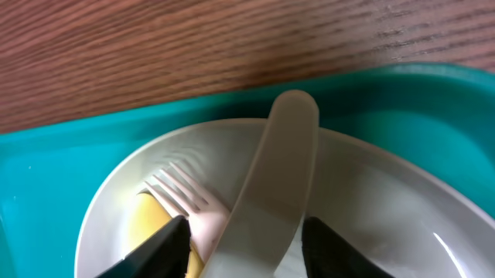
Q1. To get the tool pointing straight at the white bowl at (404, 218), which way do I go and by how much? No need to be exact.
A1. right: 5 centimeters, then up: 1 centimeter

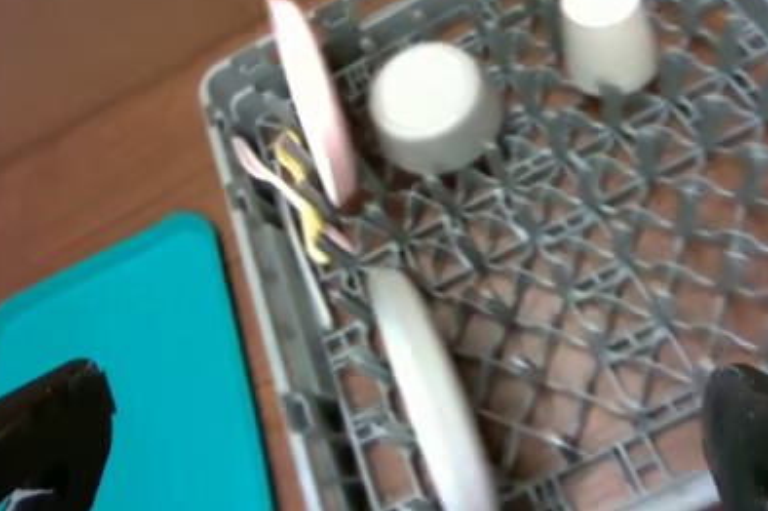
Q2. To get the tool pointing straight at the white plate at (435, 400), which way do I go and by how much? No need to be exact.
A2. right: 1 centimeter, then down: 17 centimeters

